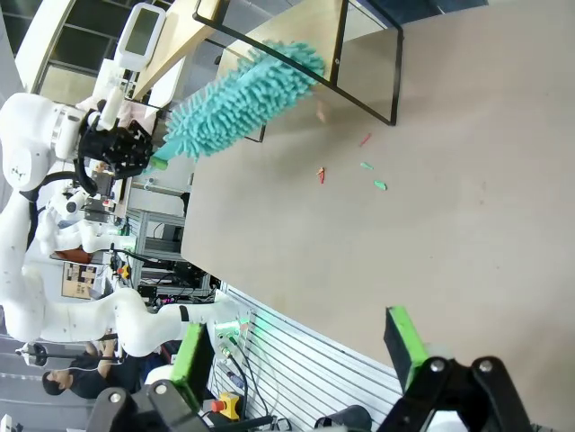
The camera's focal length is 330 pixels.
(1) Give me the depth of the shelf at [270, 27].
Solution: 0.554 m
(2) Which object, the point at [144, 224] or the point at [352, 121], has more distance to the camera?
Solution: the point at [144, 224]
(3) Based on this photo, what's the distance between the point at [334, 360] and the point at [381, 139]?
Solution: 0.506 m
